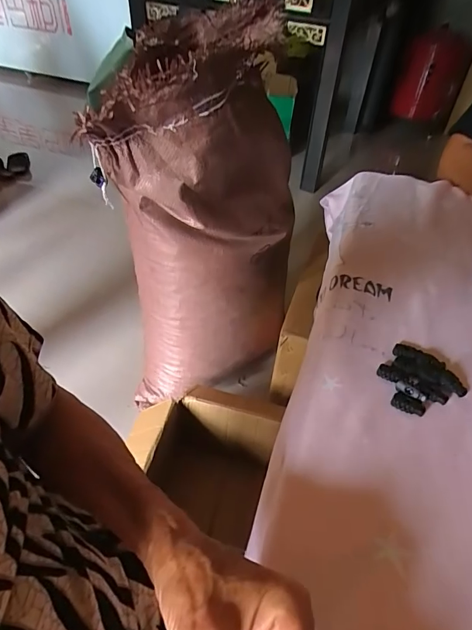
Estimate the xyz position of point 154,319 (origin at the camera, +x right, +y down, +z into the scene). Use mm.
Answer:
(-167, 10, 810)

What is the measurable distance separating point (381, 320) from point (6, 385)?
0.367m

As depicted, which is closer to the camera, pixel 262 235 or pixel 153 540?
pixel 153 540

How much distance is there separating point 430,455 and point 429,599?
107mm

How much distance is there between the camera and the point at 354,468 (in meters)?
0.318

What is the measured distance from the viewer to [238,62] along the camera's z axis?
486 mm

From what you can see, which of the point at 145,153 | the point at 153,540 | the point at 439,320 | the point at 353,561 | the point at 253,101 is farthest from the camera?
the point at 253,101

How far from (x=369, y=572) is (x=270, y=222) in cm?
56.6

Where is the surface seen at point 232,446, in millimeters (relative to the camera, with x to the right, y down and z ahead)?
(-7, 272, 819)

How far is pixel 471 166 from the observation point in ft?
2.523

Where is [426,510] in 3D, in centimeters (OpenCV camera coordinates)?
(14.3, 14.6, 29.5)

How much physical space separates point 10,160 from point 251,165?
1408mm

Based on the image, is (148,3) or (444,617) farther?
(148,3)

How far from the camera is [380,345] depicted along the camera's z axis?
16.41 inches

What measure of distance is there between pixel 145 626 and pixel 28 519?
0.444 ft

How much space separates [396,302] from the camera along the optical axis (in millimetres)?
467

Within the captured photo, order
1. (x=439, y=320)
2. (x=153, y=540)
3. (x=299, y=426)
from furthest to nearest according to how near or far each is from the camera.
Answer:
1. (x=439, y=320)
2. (x=299, y=426)
3. (x=153, y=540)

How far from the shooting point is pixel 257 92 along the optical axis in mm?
568

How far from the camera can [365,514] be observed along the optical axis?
292mm

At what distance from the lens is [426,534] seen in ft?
0.929

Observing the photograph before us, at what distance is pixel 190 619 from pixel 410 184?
2.567 feet

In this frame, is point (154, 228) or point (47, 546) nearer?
point (47, 546)

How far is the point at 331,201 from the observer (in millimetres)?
796
